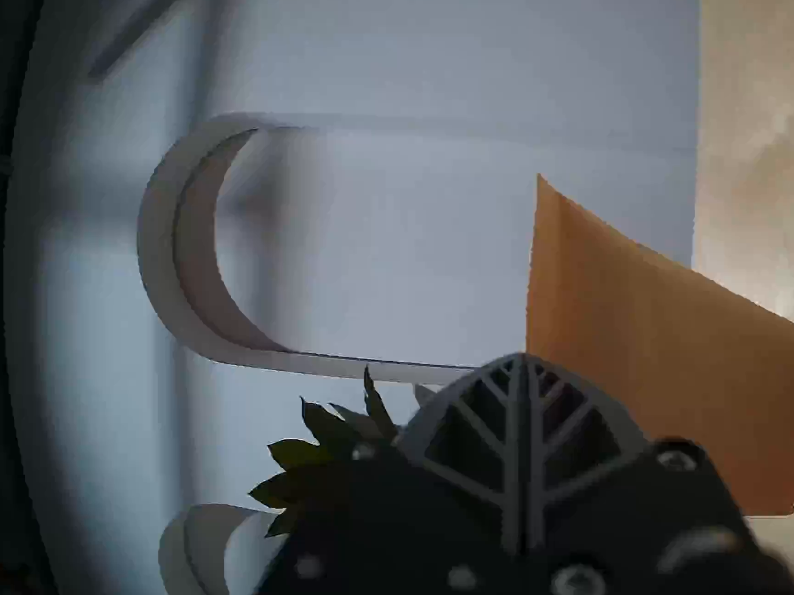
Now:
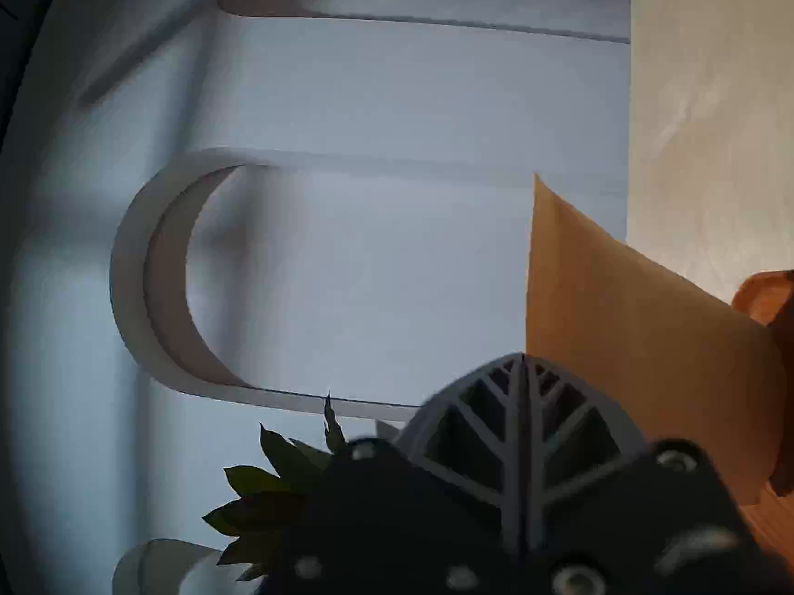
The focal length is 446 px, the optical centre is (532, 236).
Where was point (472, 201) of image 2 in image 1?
[502, 158]
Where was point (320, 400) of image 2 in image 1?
[361, 365]
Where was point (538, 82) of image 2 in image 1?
[570, 27]
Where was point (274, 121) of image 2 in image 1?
[292, 82]
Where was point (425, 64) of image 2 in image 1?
[447, 11]
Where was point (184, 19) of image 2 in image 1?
out of view
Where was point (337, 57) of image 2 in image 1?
[353, 8]
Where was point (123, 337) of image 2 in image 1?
[157, 311]
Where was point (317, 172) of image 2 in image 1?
[340, 131]
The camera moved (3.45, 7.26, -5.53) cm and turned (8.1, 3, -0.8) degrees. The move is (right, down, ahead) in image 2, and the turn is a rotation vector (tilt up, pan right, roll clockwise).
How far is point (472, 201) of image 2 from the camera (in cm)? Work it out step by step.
Match in image 1: (502, 158)
Lens distortion: small
With the camera's turn undone = (502, 158) rotated by (-8.1, -3, 0.8) degrees = (480, 221)
Disparity in y = 221 - 201 = 20 px
Pixels from centre = 221 - 236 = -15 px
Depth = (focal length * move down - pixels from centre * move ahead) / disparity = (446 * 7.26 - (-15) * (-5.53)) / 20 = (3237.96 - 82.95) / 20 = 3155.01 / 20 = 157.8 cm
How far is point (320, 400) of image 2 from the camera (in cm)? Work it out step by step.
Match in image 1: (361, 365)
Lens distortion: too large to triangulate
Estimated depth ~ 140.2 cm
